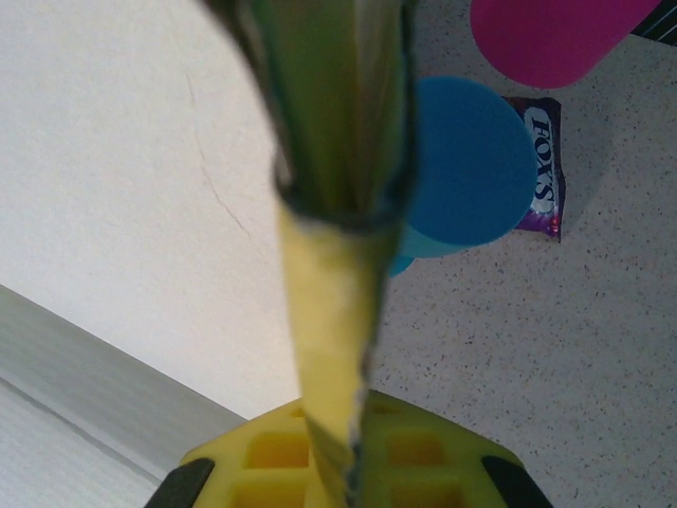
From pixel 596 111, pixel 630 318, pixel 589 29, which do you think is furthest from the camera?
pixel 596 111

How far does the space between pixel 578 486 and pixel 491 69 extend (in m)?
0.382

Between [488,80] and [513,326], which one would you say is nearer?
[513,326]

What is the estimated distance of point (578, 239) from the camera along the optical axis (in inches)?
14.98

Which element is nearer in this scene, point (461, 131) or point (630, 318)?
point (461, 131)

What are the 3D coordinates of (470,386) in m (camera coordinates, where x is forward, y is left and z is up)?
(0.345, -0.109, -0.107)

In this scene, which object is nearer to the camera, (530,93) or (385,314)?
(385,314)

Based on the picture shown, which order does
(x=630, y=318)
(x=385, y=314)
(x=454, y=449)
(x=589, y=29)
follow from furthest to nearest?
(x=630, y=318), (x=385, y=314), (x=589, y=29), (x=454, y=449)

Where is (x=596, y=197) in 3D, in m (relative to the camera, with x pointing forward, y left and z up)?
(0.390, -0.243, 0.058)

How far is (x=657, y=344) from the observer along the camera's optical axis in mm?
375

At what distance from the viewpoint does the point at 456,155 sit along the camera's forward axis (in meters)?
0.196

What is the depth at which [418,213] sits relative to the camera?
18.7cm

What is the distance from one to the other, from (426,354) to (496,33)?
0.236 meters

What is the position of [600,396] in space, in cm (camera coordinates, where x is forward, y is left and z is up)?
(36.0, -22.8, -12.1)

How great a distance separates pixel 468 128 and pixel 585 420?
297mm

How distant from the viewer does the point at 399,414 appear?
0.077 meters

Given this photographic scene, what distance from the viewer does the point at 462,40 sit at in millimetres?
397

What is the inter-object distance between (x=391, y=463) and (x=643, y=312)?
412mm

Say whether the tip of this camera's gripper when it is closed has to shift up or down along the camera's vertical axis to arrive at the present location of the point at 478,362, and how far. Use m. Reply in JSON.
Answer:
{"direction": "down", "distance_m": 0.054}

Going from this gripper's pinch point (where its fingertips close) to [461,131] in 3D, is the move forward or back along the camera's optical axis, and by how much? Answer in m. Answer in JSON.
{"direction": "forward", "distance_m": 0.105}

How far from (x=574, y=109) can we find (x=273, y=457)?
1.468ft

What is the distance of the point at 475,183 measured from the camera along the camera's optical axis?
19.4cm

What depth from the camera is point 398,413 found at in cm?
7.7

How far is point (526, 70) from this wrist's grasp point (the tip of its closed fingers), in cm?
21.8

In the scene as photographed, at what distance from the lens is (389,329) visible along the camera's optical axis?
0.343 metres

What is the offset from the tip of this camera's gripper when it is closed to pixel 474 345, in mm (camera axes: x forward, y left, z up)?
(258, -113, -40)

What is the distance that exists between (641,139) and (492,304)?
0.772 ft
